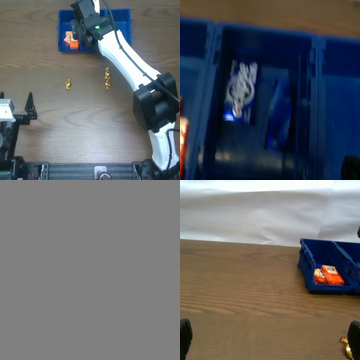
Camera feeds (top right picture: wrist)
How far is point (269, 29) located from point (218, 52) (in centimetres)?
5.6

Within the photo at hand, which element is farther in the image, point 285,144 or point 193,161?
point 285,144

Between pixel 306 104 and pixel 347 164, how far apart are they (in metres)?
0.096

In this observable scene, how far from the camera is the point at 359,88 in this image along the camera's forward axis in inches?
11.13

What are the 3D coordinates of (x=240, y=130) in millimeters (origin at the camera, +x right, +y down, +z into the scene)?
(-36, 49, 240)

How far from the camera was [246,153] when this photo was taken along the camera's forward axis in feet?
0.769

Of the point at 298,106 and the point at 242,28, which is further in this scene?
the point at 298,106

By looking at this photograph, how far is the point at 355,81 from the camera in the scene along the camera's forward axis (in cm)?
28.5

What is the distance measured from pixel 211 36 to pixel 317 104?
0.377 feet

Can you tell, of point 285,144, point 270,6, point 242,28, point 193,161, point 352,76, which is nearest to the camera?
point 193,161

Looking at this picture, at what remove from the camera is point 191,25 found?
19.3 centimetres

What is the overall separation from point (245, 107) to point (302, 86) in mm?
67

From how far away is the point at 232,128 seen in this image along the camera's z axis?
0.786 ft

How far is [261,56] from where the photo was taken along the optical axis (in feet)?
0.794

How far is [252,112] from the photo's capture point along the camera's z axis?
23.8 centimetres

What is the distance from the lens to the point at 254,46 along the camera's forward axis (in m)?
0.222

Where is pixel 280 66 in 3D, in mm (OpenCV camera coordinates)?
(13, -31, 262)

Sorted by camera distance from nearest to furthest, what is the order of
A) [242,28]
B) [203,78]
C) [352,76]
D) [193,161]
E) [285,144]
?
[193,161] < [203,78] < [242,28] < [285,144] < [352,76]

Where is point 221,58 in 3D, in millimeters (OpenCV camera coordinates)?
(-47, -30, 191)

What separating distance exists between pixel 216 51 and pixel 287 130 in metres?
0.110

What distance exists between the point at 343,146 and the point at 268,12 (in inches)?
8.28

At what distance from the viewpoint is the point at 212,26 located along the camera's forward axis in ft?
0.622

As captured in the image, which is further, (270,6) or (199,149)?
(270,6)
